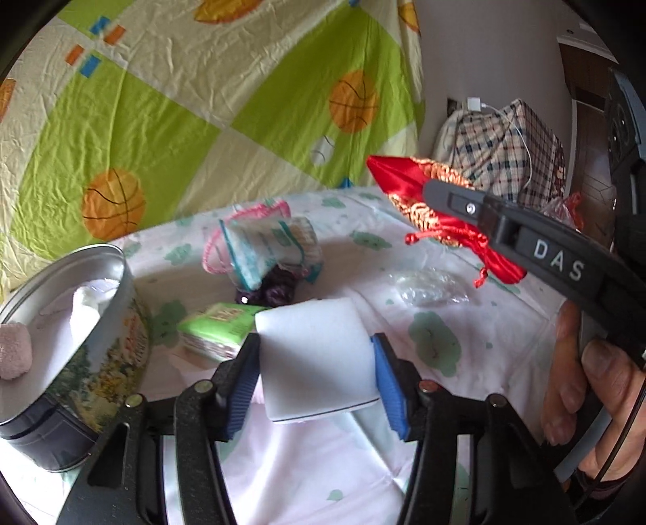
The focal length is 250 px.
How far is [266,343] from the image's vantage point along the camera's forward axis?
112 millimetres

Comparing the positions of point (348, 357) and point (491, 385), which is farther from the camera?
point (491, 385)

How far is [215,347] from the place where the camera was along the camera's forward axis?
142 mm

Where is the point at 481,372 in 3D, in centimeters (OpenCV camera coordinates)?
(12.8, 7.4, 14.9)

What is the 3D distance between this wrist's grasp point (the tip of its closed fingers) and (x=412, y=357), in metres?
0.09

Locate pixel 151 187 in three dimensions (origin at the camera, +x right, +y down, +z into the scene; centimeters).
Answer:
(-30.7, -16.6, 36.3)

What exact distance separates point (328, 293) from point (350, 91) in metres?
0.47

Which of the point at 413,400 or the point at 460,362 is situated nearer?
the point at 413,400

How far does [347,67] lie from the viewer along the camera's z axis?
1.308 feet

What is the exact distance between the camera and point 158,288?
0.25 m

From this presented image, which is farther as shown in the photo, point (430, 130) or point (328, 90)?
point (430, 130)

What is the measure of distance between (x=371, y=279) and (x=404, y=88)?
0.52 metres

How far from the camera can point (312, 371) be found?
103 mm

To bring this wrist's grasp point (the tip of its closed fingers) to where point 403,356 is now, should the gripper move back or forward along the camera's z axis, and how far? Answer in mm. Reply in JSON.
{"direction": "forward", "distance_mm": 41}

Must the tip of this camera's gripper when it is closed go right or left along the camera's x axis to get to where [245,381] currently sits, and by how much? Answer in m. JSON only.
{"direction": "left", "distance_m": 0.027}

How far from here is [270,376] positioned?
10.2 centimetres

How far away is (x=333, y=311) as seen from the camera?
0.12 meters

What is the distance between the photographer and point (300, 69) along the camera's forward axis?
0.36m

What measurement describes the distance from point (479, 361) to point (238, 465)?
0.614ft

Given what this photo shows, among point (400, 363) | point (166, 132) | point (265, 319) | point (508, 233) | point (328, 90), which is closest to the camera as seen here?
point (508, 233)

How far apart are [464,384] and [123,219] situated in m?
0.56

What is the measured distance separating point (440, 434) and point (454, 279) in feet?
0.71

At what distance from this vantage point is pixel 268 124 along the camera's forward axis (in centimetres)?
41.7

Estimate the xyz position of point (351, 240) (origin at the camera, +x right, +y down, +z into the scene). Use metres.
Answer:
(0.048, -0.049, 0.334)

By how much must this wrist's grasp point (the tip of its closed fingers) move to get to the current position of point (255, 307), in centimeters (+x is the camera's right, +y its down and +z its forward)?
(-4.4, -1.2, 4.4)

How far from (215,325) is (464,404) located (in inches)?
5.68

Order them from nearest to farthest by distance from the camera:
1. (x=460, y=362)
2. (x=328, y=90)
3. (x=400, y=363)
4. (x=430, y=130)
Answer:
(x=400, y=363) < (x=460, y=362) < (x=328, y=90) < (x=430, y=130)
